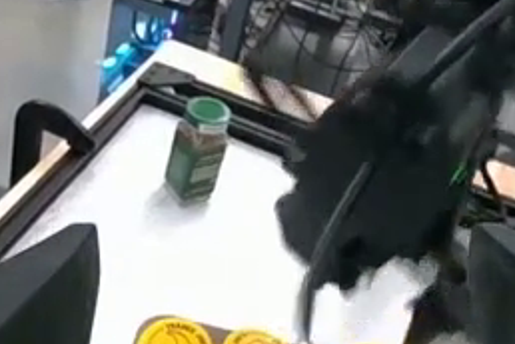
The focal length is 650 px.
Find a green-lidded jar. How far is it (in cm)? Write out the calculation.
Position in the image: (198, 147)
Endpoints: (183, 202), (212, 98)
Size in pixels = sqrt((212 - 183)^2 + (202 - 98)^2) = 108 px
Actual size ≈ 11.6 cm
Depth = focal length * actual size / size in pixels = 650 * 11.6 / 108 = 69.8 cm
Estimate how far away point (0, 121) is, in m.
2.09
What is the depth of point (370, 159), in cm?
26.1
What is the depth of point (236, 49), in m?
1.99
